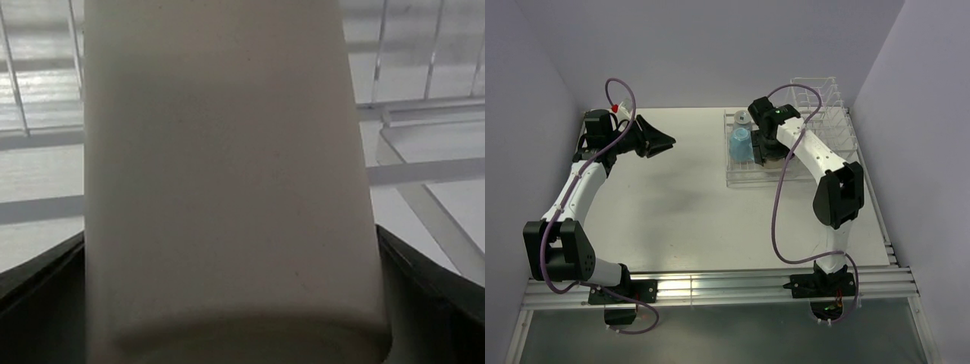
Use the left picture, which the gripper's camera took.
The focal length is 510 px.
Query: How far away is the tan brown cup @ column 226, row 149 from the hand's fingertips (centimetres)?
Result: 5.4 cm
